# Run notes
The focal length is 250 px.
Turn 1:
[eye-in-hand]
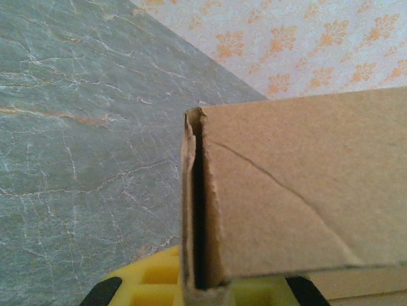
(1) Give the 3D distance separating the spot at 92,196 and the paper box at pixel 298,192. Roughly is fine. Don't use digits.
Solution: twelve centimetres
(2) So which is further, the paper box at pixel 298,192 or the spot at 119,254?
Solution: the spot at 119,254
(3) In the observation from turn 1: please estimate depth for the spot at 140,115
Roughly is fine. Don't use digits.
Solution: twenty-one centimetres
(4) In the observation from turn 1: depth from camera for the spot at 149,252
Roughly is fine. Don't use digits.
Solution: fourteen centimetres
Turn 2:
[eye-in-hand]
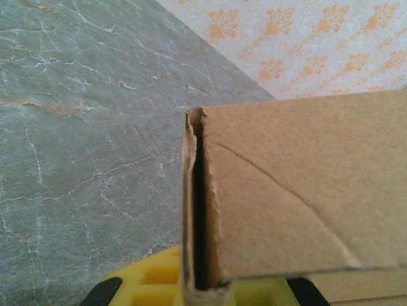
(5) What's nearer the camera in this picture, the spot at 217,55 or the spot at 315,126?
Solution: the spot at 315,126
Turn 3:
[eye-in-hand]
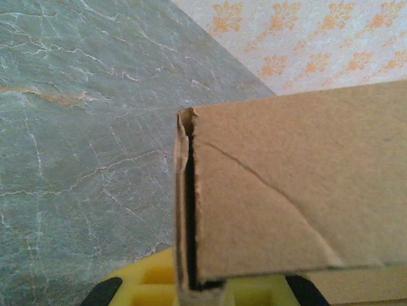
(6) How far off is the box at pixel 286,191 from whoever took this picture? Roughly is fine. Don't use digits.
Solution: six centimetres
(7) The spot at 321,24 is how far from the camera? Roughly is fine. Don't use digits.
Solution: forty-two centimetres
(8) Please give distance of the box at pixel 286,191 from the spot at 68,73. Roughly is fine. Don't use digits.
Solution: fifteen centimetres
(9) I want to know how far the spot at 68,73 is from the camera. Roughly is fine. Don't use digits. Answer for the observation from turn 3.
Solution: fifteen centimetres
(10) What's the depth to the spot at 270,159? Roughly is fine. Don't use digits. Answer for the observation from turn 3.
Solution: six centimetres
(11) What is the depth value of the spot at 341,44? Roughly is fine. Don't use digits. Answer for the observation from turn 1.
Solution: forty-six centimetres
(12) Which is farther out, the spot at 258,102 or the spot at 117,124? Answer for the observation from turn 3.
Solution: the spot at 117,124
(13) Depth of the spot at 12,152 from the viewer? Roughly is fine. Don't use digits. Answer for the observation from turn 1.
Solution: thirteen centimetres
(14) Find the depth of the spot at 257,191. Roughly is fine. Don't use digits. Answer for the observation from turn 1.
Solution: six centimetres
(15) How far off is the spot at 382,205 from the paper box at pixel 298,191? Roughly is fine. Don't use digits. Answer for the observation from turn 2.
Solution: two centimetres
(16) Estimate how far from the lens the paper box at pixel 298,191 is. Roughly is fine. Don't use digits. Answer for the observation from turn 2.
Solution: six centimetres
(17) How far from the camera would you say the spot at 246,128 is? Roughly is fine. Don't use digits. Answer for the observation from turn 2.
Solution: seven centimetres
